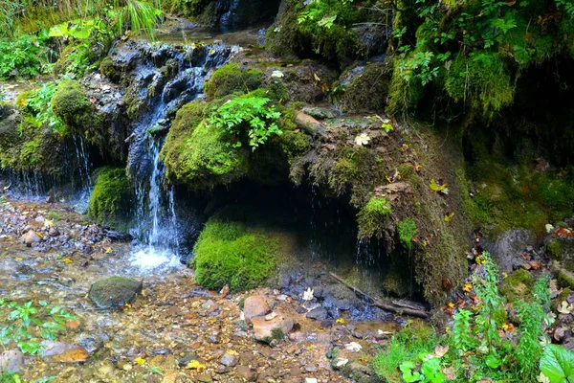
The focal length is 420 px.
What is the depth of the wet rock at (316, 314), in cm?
468.0
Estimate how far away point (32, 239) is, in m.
6.289
